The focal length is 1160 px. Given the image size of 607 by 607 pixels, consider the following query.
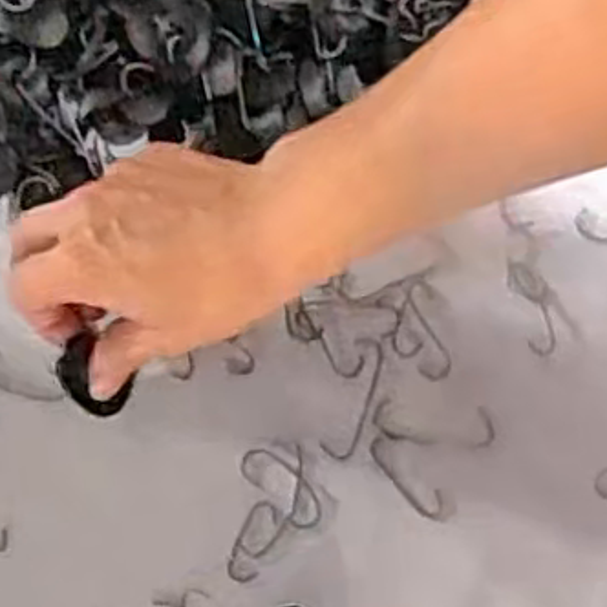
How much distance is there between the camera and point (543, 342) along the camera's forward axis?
1.591 ft

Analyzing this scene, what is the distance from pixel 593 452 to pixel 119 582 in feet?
0.64

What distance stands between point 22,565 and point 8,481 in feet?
0.11

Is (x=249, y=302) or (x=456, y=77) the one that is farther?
(x=249, y=302)

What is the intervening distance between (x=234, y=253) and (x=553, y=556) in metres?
0.19

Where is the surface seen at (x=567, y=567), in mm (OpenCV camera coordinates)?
(104, 105, 462)

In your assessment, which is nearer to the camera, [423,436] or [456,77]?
[456,77]

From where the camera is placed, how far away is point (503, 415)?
475 millimetres

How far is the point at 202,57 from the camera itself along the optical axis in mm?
478

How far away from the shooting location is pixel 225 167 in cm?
40.4

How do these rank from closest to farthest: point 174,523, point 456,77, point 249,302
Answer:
point 456,77
point 249,302
point 174,523

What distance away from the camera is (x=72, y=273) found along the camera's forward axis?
0.40m

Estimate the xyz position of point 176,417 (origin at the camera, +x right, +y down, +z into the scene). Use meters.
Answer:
(-0.052, 0.046, 0.465)

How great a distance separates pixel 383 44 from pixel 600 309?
142 millimetres

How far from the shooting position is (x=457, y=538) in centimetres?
46.2

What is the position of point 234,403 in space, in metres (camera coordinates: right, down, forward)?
(-0.028, 0.041, 0.469)

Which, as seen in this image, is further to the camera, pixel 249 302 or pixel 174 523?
pixel 174 523

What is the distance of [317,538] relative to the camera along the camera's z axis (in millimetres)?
457

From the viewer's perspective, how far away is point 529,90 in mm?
321

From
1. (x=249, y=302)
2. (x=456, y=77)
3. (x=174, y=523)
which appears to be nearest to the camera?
(x=456, y=77)

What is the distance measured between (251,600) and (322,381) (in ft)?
0.30

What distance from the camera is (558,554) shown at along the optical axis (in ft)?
1.52

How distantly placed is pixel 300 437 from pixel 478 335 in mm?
85
